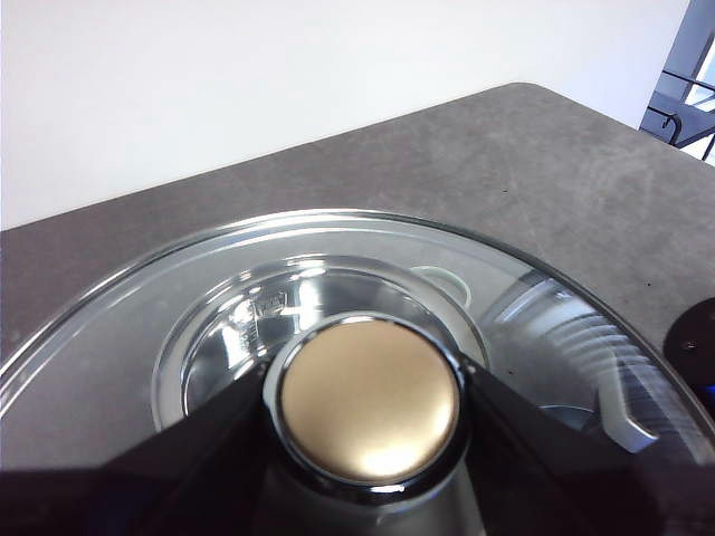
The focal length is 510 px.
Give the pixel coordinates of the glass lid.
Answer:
[223,290]

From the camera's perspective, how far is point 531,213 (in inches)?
29.04

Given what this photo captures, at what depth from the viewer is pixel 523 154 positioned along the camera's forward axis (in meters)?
0.861

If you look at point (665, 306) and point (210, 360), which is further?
point (665, 306)

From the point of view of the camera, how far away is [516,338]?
0.583ft

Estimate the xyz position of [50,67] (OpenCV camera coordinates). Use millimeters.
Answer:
(-371, -238, 599)

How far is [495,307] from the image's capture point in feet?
0.601

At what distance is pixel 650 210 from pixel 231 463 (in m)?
0.804

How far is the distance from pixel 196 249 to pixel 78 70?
22.48 inches

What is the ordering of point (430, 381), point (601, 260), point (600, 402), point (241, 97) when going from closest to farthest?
point (430, 381), point (600, 402), point (601, 260), point (241, 97)

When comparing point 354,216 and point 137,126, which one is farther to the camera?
point 137,126

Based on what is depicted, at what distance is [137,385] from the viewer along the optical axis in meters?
0.164

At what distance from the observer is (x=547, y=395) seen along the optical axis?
0.169 m

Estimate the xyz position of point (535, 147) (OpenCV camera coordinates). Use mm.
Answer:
(293, -209, 879)

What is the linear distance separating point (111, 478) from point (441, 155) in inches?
32.79

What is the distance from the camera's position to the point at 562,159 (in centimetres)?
85.6

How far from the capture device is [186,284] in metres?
0.178

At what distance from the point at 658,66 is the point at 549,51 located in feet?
1.743
